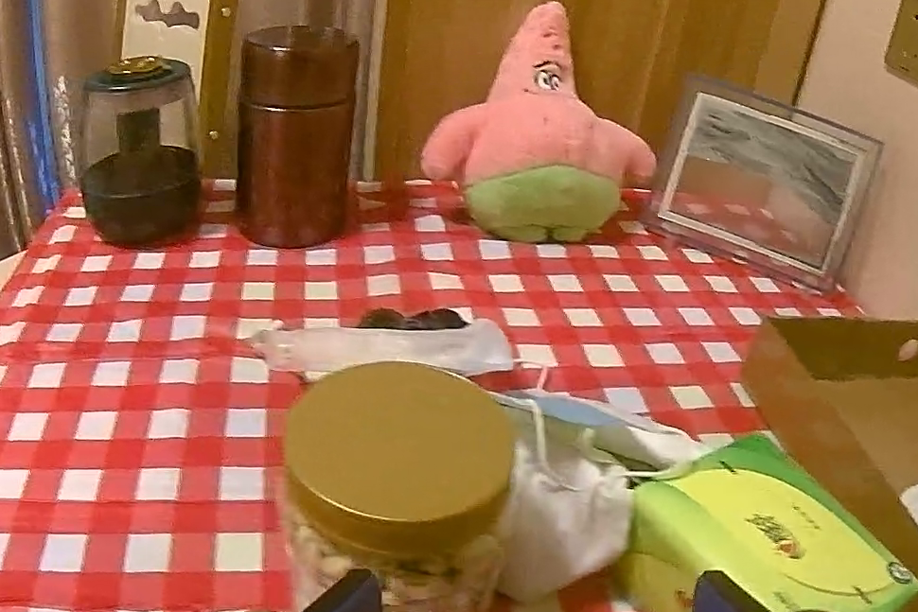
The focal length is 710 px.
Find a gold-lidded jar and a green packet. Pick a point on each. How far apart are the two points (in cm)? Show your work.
Gold-lidded jar: at (397, 455), depth ≈ 26.0 cm
Green packet: at (745, 515), depth ≈ 32.6 cm
Difference across the image ≈ 15.5 cm
Depth difference = 32.6 - 26.0 = 6.6 cm
Total distance = sqrt(difference across the image^2 + depth difference^2) = sqrt(15.5^2 + 6.6^2) = 16.8 cm
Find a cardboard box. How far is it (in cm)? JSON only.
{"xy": [871, 404], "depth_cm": 55.2}
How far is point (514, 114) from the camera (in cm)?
61.1
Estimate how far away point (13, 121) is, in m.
1.19
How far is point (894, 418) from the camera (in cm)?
54.3
